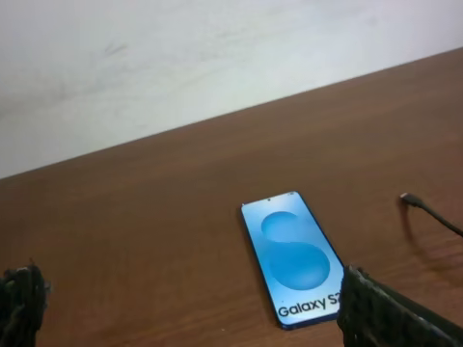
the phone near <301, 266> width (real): 7.3 centimeters.
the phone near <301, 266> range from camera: 30.4 centimeters.
